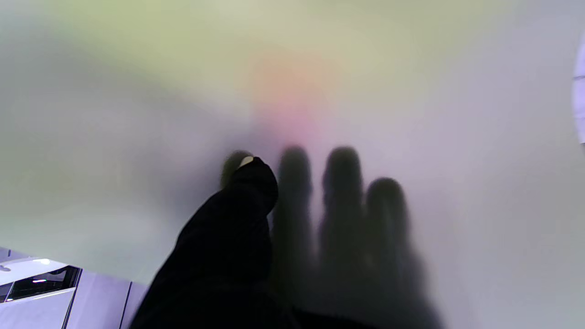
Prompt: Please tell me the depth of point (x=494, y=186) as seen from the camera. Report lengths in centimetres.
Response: 13.3 cm.

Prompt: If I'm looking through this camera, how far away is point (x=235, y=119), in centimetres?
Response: 13.0 cm.

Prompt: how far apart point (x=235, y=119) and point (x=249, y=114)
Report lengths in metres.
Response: 0.008 m.

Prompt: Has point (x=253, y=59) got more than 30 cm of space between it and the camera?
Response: No.

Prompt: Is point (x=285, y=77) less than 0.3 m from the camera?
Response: Yes.

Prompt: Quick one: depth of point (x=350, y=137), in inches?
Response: 5.1 in.

